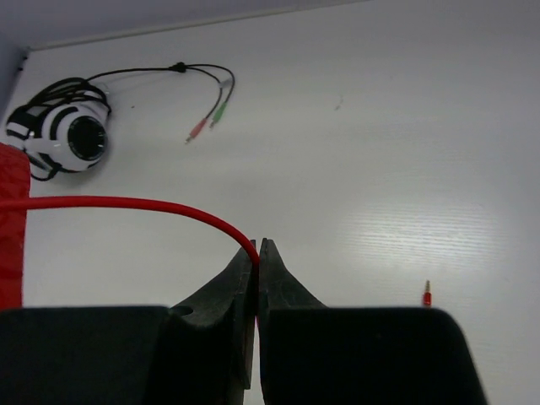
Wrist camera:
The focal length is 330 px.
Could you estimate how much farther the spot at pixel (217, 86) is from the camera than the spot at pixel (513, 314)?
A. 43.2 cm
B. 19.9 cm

B.

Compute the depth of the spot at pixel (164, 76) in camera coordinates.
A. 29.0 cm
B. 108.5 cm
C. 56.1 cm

C.

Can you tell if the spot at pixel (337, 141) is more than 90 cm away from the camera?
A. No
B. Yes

A.

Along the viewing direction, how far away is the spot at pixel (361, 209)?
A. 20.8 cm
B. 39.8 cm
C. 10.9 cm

B.

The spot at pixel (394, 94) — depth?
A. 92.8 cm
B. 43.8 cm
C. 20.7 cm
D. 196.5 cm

B.

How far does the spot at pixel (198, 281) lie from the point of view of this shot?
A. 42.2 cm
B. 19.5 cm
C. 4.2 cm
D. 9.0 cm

A.

